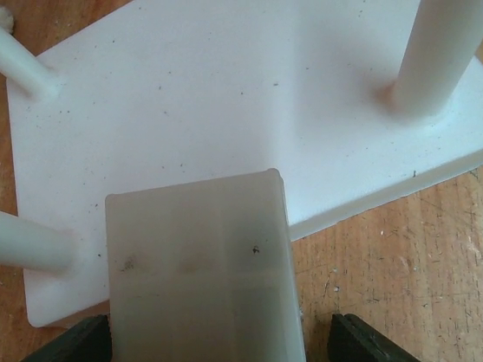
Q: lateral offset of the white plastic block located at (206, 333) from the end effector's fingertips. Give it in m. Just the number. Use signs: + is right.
-0.003
